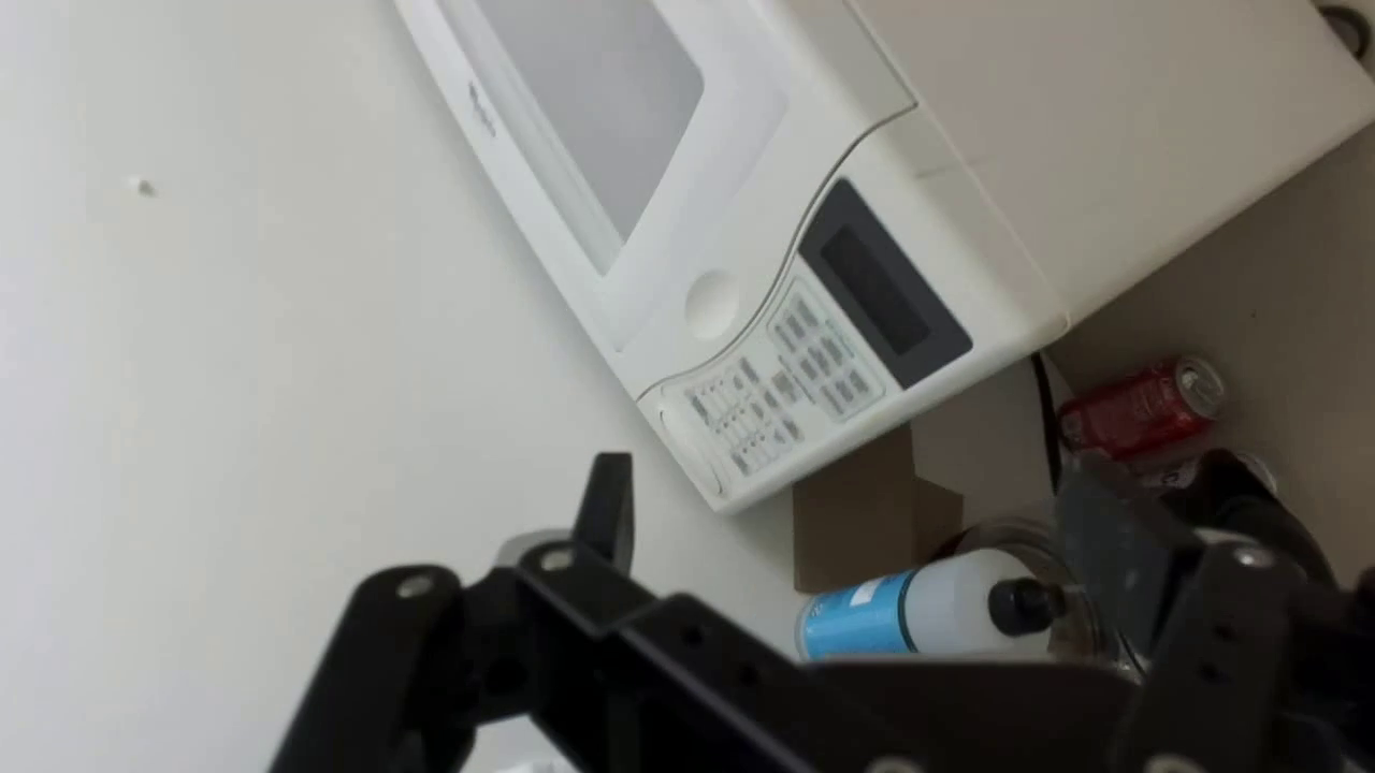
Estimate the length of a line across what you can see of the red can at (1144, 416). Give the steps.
Real span ≈ 5.9 cm
Edge pixels: (1131, 375), (1155, 447)
Span in pixels = √((1155 − 1131)² + (447 − 375)²) = 76 px
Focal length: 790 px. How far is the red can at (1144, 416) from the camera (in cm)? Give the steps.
Distance from the camera = focal length × real span / span in pixels = 790 × 5.9 / 76 = 61.3 cm
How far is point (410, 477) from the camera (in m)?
0.484
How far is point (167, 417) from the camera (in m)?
0.444
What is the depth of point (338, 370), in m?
0.489
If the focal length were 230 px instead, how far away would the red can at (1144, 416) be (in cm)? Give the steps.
Distance from the camera = focal length × real span / span in pixels = 230 × 5.9 / 76 = 17.9 cm
